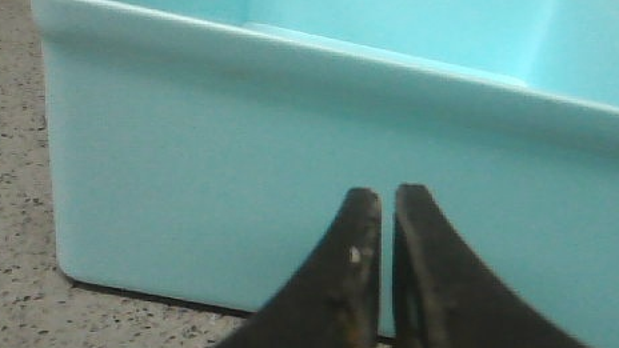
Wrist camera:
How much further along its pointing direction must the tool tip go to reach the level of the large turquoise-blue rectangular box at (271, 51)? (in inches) about 3.0 in
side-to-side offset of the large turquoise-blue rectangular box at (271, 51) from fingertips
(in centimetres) left by 3.1 cm
